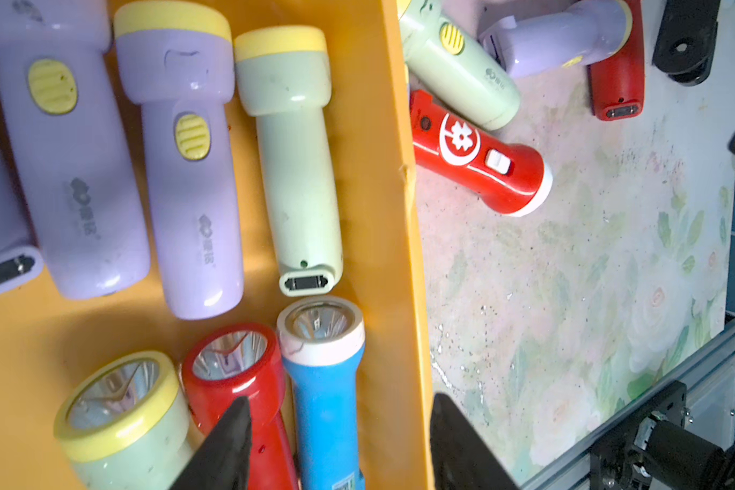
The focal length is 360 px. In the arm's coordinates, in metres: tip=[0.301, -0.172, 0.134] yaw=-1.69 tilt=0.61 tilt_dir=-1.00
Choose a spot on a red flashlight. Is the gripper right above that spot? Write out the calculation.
Red flashlight: pixel (232, 366)
Spot straight below the gripper: (240, 276)
Offset right in the picture ≈ -0.012 m
Offset up in the picture ≈ -0.030 m
Picture right, in the arm's axes = (cos(yaw), sin(yaw)) = (cos(-1.69), sin(-1.69)) = (-0.119, -0.993)
Picture up, in the arm's axes = (-sin(yaw), cos(yaw)) = (0.993, -0.119)
Move = offset right × picture right + offset up × picture up = -0.012 × (-0.119, -0.993) + (-0.030) × (0.993, -0.119) = (-0.028, 0.015) m
New position = tip + move = (0.301, -0.172) + (-0.028, 0.015) = (0.273, -0.157) m
Distance to move = √((-0.028)² + 0.015²) = 0.032 m
Lined up (within 0.02 m)? 0.032 ≥ 0.02, so no
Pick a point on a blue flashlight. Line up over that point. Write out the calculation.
Blue flashlight: pixel (321, 330)
Spot straight below the gripper: (240, 276)
Offset right in the picture ≈ 0.033 m
Offset up in the picture ≈ -0.022 m
Picture right, in the arm's axes = (cos(yaw), sin(yaw)) = (cos(-1.69), sin(-1.69)) = (-0.119, -0.993)
Picture up, in the arm's axes = (-sin(yaw), cos(yaw)) = (0.993, -0.119)
Move = offset right × picture right + offset up × picture up = 0.033 × (-0.119, -0.993) + (-0.022) × (0.993, -0.119) = (-0.026, -0.030) m
New position = tip + move = (0.301, -0.172) + (-0.026, -0.030) = (0.275, -0.202) m
Distance to move = √((-0.026)² + (-0.030)²) = 0.040 m
Already lined up (within 0.02 m)? 0.040 ≥ 0.02, so no
